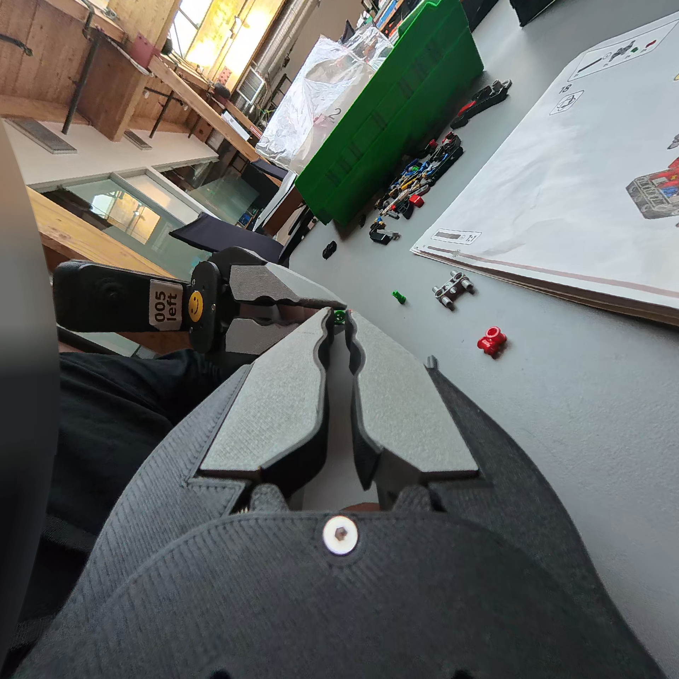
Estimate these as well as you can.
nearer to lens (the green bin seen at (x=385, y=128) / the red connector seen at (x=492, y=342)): The red connector
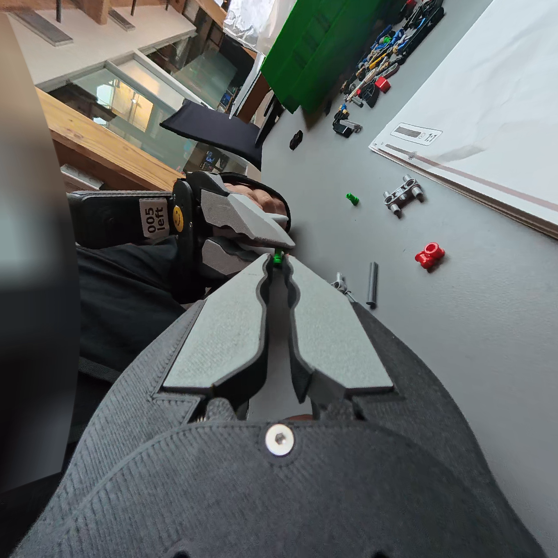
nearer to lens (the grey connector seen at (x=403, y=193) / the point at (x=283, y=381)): The grey connector seen at (x=403, y=193)
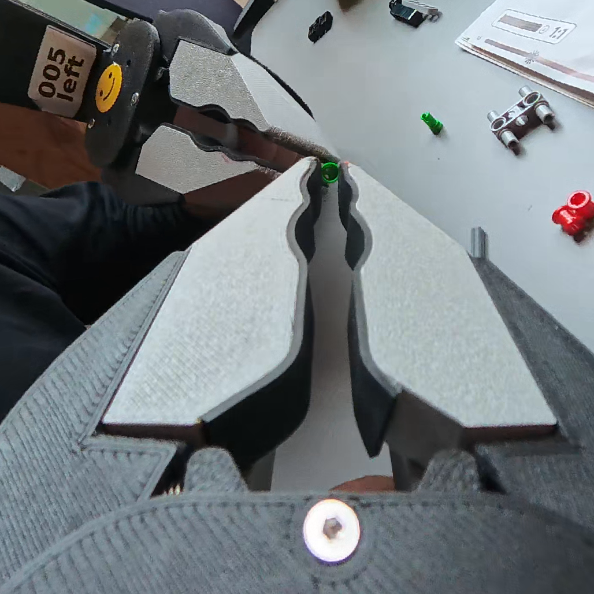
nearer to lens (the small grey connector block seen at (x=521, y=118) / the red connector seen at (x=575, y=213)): The red connector
